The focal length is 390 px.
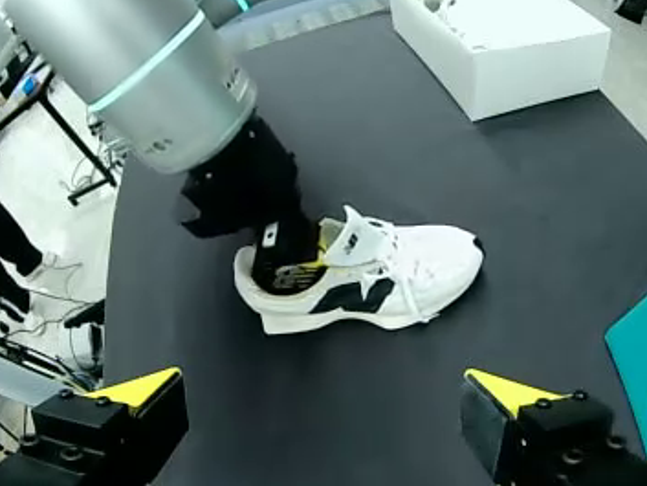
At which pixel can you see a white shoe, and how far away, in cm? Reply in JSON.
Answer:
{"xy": [369, 277], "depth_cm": 41.0}

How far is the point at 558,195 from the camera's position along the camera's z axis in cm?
48.5

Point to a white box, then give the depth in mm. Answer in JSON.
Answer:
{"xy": [501, 32], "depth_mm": 642}

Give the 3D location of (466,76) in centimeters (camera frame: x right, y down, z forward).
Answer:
(22.4, -26.0, 53.3)

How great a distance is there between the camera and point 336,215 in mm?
554

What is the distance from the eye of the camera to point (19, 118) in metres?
3.307

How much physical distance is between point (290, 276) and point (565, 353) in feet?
1.130

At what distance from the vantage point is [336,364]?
17.43 inches

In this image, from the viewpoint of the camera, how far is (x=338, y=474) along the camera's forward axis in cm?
37.3

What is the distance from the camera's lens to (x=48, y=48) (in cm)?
16.4

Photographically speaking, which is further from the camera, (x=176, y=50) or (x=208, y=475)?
(x=208, y=475)

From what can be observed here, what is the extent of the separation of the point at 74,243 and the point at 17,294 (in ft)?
1.490

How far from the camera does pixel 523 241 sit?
46.5cm

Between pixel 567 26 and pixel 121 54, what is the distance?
0.766 m

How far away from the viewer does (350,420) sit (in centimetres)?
40.3

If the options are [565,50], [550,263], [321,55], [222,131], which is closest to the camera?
[222,131]

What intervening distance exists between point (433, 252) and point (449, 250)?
20 mm

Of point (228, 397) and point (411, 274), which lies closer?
point (411, 274)

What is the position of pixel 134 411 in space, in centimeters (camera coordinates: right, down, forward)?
(-4.7, 4.2, 8.1)
